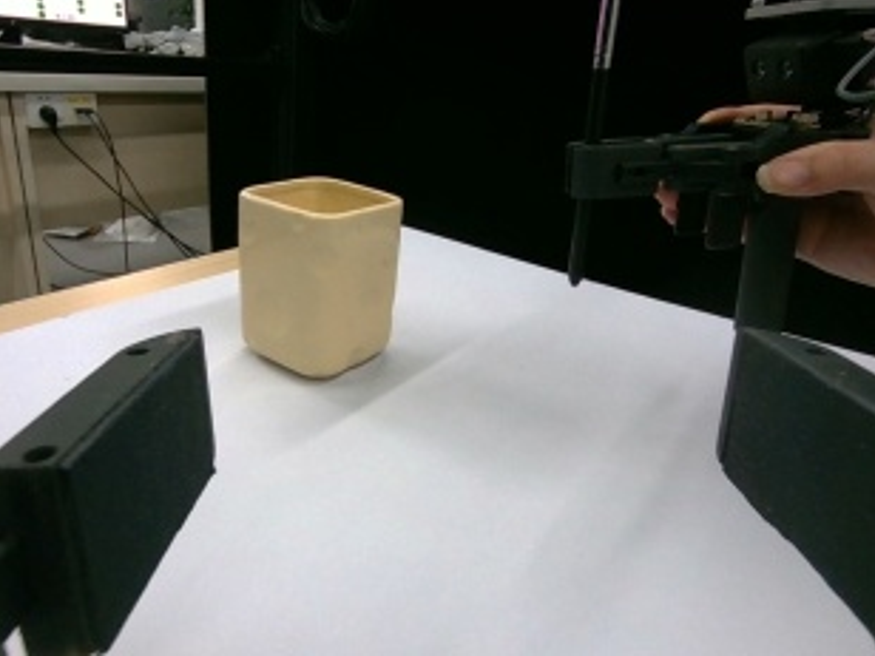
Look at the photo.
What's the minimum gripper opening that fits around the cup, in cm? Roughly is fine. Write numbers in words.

Ten centimetres

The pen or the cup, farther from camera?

The cup

